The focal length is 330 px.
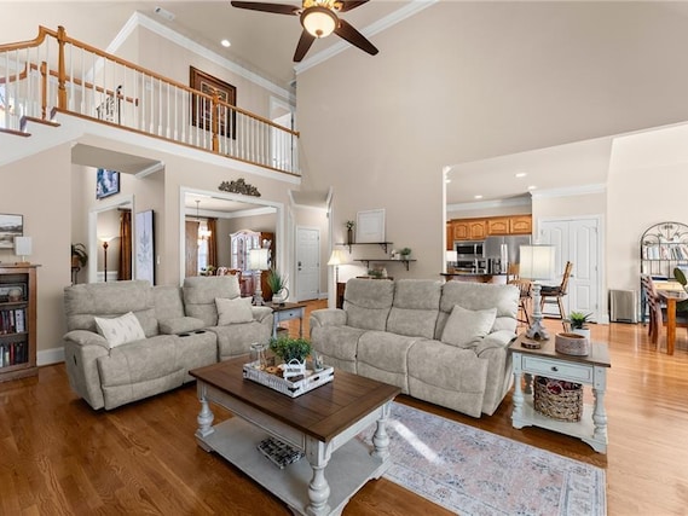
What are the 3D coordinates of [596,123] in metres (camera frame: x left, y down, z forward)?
(-2.93, -1.55, 3.74)

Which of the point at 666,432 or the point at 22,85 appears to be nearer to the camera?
the point at 666,432

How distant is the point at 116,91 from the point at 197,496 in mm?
6044

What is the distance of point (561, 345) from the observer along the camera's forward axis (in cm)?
229

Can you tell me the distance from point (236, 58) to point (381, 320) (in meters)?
6.71

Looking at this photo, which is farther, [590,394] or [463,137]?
[463,137]

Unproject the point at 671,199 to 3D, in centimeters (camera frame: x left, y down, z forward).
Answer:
(-586, -104, 574)

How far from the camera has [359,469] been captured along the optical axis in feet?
6.15

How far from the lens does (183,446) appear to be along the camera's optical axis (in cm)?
222

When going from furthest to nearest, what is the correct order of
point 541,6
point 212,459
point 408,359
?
point 541,6
point 408,359
point 212,459

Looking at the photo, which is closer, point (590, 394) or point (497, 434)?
point (497, 434)

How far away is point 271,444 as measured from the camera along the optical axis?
82.0 inches

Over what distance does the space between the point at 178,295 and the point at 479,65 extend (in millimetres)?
5091

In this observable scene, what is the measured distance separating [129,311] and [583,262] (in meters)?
7.38

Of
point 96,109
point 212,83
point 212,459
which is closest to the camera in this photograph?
point 212,459

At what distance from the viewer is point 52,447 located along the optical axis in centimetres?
222

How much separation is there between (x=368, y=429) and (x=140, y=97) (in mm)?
5780

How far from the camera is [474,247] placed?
25.6 feet

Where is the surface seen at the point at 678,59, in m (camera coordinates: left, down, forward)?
(-3.40, -2.01, 3.27)

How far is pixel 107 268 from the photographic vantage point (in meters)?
8.19

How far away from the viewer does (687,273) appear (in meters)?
5.43

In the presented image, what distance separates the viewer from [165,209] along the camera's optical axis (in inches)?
197

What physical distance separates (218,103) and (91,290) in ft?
12.1
